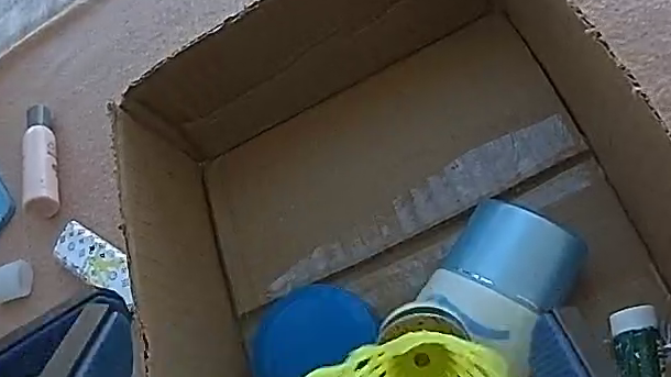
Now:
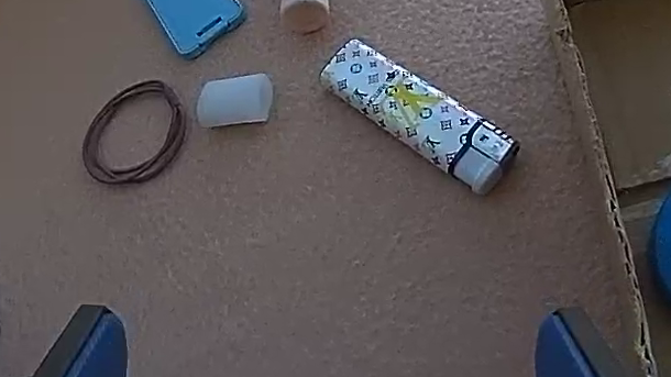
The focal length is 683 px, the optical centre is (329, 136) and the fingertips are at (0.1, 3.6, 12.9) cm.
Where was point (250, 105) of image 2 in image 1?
[13, 286]
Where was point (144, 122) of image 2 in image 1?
out of view
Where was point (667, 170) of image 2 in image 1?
[274, 294]
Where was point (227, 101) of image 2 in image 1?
[0, 285]
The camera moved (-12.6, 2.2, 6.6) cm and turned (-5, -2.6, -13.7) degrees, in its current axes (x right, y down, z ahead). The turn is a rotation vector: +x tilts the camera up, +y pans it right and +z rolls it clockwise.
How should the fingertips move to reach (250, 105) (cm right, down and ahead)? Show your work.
Same point in image 1: (13, 286)
Lens distortion: too large to triangulate
Depth: about 26.1 cm
Right of the camera = (x - centre x) * depth / focal length = (250 - 329) * 26.1 / 683 = -3.0 cm
Down from the camera = (y - centre y) * depth / focal length = (105 - 136) * 26.1 / 683 = -1.2 cm
Offset = (right, down, depth) - fingertips = (-3.0, -1.2, 26.1) - (0.1, 3.6, 12.9) = (-3.1, -4.8, 13.2) cm
Between the fingers? no
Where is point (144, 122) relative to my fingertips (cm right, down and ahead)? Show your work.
Same point in image 1: out of view, so can't triangulate
Depth: about 29.1 cm
Right of the camera: about -8.1 cm
Down from the camera: about -0.6 cm
Offset = (right, down, depth) - fingertips = (-8.1, -0.6, 29.1) - (0.1, 3.6, 12.9) = (-8.2, -4.2, 16.2) cm
Between the fingers? no
